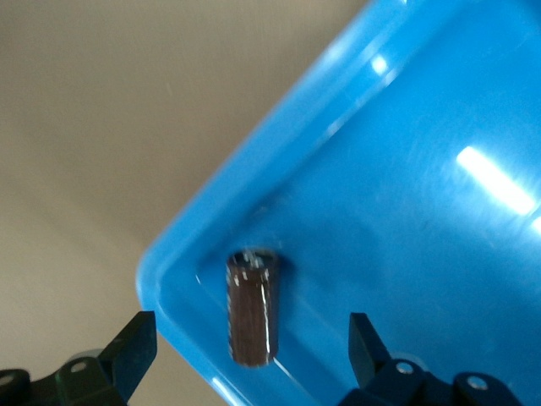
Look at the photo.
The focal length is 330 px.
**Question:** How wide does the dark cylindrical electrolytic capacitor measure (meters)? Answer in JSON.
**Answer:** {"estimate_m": 0.026}

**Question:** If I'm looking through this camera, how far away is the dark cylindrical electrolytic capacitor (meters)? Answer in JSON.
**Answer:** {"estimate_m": 0.163}

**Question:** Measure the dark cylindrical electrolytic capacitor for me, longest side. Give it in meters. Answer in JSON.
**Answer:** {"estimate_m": 0.062}

